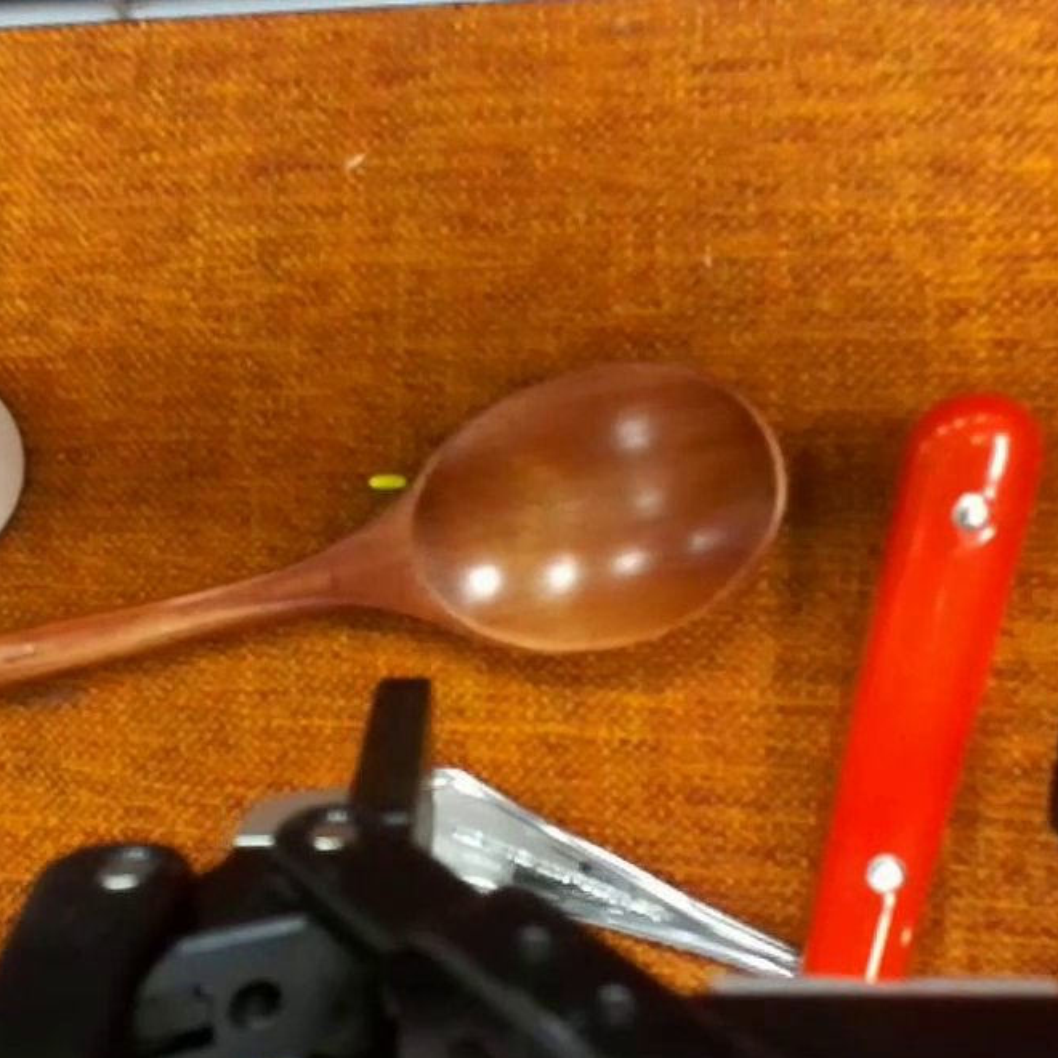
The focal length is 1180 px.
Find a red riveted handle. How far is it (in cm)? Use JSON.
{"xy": [972, 454], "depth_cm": 15.1}
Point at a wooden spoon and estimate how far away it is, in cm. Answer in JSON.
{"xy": [579, 523], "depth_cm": 16.6}
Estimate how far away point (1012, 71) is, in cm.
17.2
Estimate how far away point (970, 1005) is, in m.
0.095
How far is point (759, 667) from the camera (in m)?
0.177
